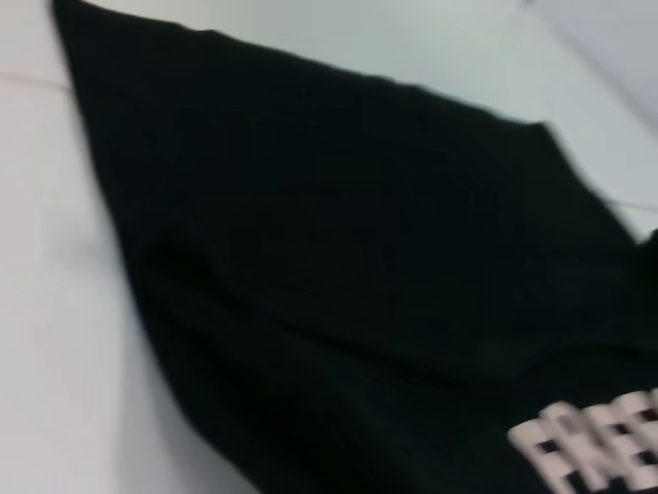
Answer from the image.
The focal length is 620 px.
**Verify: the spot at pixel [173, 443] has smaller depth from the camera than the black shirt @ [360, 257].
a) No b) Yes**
b

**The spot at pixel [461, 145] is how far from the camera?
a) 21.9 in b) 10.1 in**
a

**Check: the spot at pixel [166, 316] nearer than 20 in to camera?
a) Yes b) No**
a

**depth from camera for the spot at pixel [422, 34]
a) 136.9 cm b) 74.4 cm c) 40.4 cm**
b

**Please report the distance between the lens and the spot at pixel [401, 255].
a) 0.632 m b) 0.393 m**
b

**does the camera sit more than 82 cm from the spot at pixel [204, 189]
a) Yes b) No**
b

